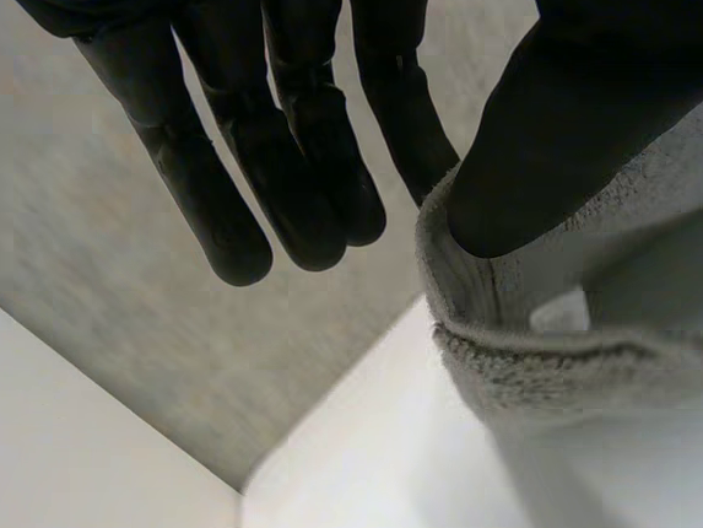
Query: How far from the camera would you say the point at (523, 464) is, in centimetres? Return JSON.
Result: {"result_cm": 32.8}
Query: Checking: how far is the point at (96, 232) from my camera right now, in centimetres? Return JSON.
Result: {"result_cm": 64.6}
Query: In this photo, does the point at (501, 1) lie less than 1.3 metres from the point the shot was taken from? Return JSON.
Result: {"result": true}
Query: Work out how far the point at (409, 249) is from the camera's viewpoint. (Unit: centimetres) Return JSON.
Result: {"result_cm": 73.6}
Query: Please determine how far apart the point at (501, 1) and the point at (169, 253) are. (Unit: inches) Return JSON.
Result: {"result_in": 23.9}
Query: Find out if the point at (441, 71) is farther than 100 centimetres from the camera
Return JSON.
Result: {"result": false}
